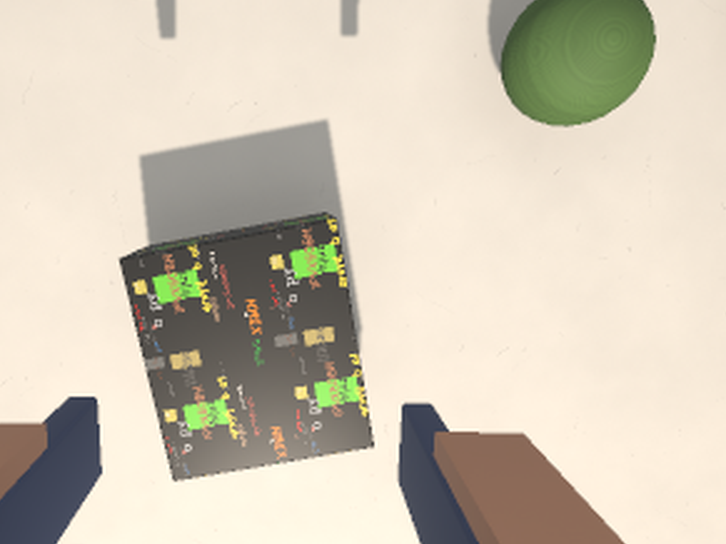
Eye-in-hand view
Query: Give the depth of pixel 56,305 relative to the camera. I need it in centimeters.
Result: 29.3 cm
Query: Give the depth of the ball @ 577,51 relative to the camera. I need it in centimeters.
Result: 25.6 cm
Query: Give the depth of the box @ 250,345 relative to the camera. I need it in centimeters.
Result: 25.4 cm
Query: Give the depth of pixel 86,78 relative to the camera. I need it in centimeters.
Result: 27.9 cm
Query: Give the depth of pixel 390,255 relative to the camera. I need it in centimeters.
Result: 32.0 cm
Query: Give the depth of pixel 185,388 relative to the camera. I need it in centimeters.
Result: 25.2 cm
